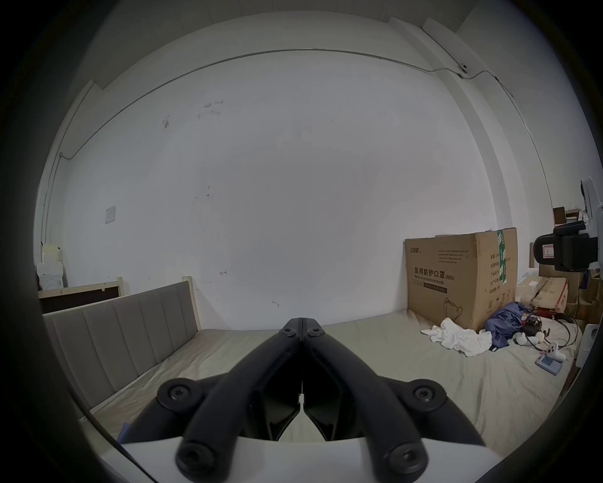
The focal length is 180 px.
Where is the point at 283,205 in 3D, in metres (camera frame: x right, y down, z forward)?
(-0.117, -0.230, 1.108)

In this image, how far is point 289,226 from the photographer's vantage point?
1.103 m

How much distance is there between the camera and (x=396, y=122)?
1.142 m

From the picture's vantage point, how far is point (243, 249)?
1.093m

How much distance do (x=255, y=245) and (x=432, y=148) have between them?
5.432 ft

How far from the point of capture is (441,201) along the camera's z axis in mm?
1122

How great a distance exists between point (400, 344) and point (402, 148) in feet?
4.406

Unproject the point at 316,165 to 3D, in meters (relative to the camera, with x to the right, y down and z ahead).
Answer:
(0.095, -0.515, 1.122)

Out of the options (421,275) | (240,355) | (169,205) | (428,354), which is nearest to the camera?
(428,354)

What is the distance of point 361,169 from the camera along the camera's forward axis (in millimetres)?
1124

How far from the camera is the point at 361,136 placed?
1.135 metres

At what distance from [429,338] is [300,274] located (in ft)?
2.677

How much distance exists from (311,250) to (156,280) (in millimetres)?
1215

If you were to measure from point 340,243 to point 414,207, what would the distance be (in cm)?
63.0

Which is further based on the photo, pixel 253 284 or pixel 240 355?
pixel 253 284

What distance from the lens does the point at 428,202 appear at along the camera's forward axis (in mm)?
1120

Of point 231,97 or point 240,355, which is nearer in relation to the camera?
point 240,355

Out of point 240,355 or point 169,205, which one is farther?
point 169,205

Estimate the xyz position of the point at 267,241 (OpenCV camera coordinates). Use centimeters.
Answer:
(-21.3, -0.3, 109.7)

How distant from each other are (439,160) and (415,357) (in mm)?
1514

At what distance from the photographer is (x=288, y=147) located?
112.6cm

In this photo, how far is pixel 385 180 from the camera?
112.2 centimetres

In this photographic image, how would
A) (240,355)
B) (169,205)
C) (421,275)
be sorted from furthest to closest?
(169,205), (421,275), (240,355)
